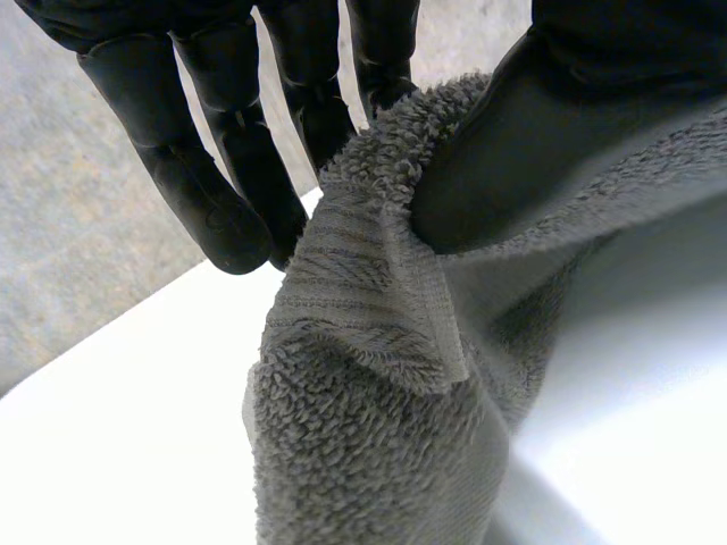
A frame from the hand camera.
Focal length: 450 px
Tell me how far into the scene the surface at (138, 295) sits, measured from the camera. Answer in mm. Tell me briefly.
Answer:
Depth: 651mm.
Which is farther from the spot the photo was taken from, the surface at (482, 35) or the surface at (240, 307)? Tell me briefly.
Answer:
That's the surface at (482, 35).
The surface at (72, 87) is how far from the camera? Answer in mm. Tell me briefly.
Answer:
Looks like 555mm.
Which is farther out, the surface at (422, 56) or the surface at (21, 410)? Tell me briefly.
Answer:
Probably the surface at (422, 56).
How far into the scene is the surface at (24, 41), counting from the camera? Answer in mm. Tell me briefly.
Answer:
I'd estimate 526mm.
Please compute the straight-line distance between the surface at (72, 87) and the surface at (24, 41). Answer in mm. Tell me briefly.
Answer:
That's roughly 63mm.
